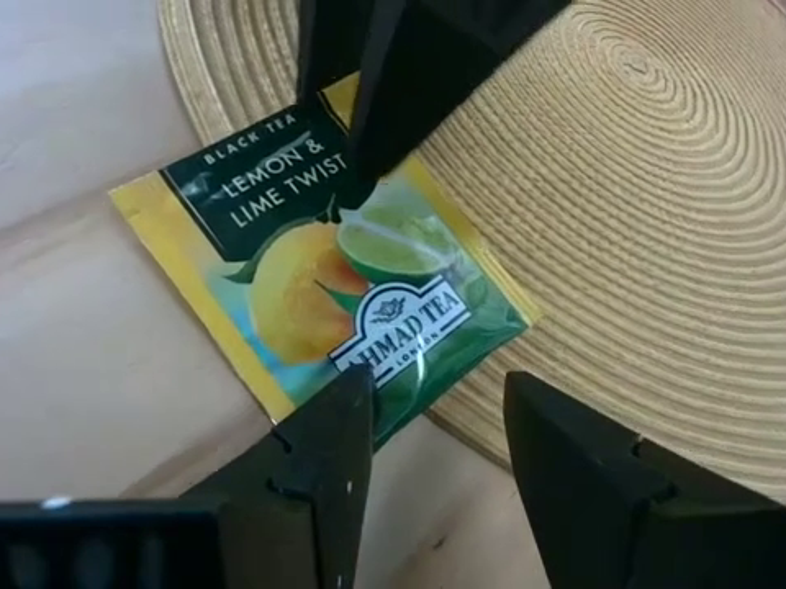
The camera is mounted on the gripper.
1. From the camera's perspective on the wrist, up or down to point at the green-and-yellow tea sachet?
Up.
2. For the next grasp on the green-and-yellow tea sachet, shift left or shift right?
Left.
